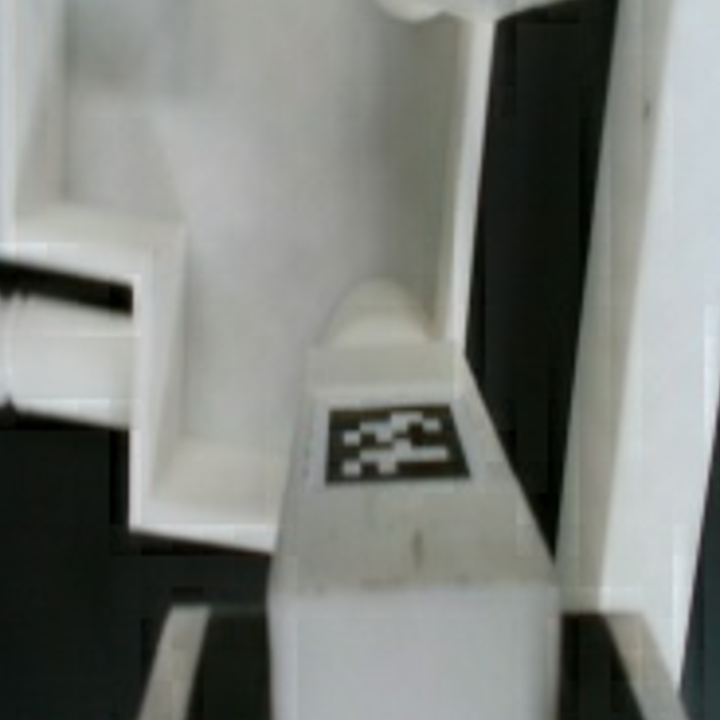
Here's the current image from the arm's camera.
From where the picture was taken, the spot at (698, 651) is about 6.8 inches away.
In camera coordinates, the spot at (655, 150) has a depth of 5.0 inches.
The segment joining the spot at (714, 103) and the spot at (698, 651) has a length of 3.6 inches.
The spot at (714, 103) has a depth from the camera of 4.9 inches.
Of the spot at (639, 467) and the spot at (33, 526), the one with the larger depth is the spot at (33, 526).
The z-distance from the camera to the spot at (592, 189) is 6.1 inches.
The spot at (608, 72) appears at a camera distance of 6.0 inches.
